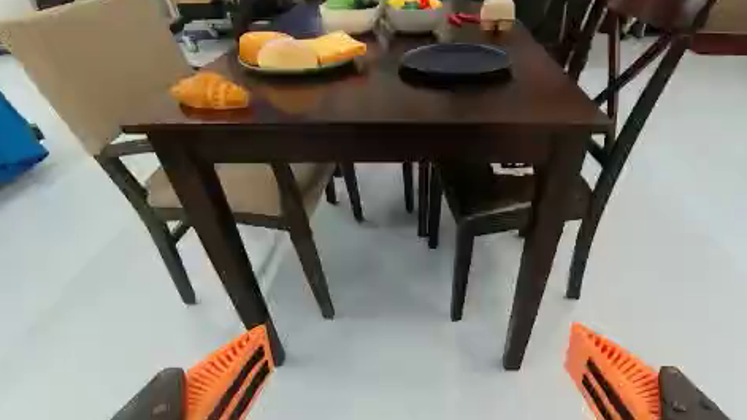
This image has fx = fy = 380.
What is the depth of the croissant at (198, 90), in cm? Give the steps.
True span ≈ 12.9 cm
Opposite edges: (170, 90), (246, 90)
Apparent span = 246 − 170 = 76 px
Distance from the camera = focal length × true span / apparent span = 380 × 12.9 / 76 = 64.5 cm
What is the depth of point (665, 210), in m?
1.660
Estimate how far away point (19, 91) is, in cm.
305.4
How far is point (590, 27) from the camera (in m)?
1.057
